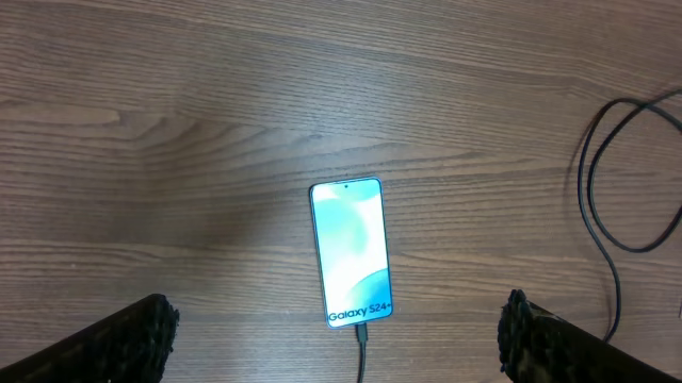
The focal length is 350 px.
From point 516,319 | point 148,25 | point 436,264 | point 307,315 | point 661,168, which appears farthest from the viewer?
point 661,168

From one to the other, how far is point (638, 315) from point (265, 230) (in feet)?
1.738

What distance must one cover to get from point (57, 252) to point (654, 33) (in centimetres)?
71.4

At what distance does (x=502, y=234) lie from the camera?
1.365 feet

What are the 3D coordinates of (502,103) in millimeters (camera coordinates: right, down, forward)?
(185, -102, 395)

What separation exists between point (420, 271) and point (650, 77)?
1.268 ft

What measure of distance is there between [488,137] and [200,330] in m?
0.378

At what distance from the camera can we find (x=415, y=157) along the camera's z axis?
0.380 m

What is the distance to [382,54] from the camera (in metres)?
0.359

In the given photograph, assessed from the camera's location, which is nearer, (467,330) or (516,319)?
(516,319)

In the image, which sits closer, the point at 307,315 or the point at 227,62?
the point at 227,62

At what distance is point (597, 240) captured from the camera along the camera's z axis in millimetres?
441

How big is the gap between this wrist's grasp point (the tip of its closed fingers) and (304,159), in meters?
0.271

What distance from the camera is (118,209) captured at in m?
0.326

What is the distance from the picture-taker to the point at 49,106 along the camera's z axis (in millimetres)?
303

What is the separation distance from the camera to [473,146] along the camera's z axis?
0.393 m

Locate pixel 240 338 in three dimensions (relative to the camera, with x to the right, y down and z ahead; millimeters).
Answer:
(-107, 156, 366)

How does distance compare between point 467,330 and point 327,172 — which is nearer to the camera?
point 327,172

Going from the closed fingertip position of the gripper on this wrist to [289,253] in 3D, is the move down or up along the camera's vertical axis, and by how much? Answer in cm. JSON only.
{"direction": "down", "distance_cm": 3.1}

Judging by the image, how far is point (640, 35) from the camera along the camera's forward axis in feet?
1.395

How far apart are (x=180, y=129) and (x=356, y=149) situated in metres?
0.173

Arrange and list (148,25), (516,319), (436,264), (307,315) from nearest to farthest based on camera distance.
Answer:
1. (516,319)
2. (148,25)
3. (307,315)
4. (436,264)

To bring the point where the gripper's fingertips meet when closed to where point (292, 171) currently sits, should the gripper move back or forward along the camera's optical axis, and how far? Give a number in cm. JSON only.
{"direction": "forward", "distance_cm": 25.9}

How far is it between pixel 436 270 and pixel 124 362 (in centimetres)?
36.7

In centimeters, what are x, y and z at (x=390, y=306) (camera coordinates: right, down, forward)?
(5.5, 12.8, 38.7)

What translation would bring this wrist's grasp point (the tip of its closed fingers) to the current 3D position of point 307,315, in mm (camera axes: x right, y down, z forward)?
(-36, 101, 282)

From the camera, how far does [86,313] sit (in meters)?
0.331
